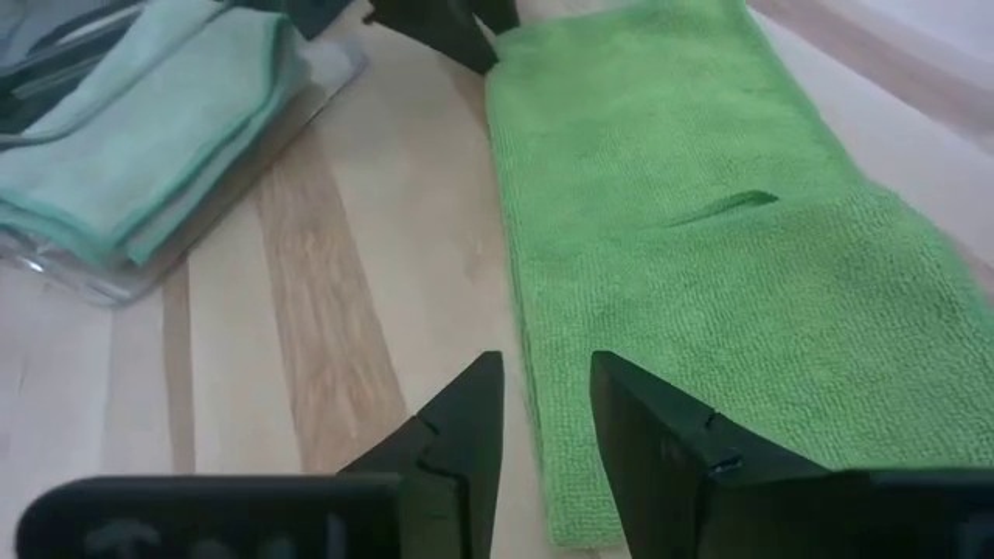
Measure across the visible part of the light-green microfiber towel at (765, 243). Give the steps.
Physical span ≈ 14.8 cm
Endpoints: (515, 296), (915, 212)
Span in pixels = √((915 - 515)² + (296 - 212)²) = 409 px
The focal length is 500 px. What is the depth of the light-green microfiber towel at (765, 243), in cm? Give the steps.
Depth = focal length · physical span / span in pixels = 500 · 14.8 / 409 = 18.1 cm
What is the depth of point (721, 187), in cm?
22.3
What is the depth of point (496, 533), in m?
0.167
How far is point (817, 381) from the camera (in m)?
0.161
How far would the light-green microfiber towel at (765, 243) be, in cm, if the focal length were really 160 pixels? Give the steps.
Depth = focal length · physical span / span in pixels = 160 · 14.8 / 409 = 5.8 cm
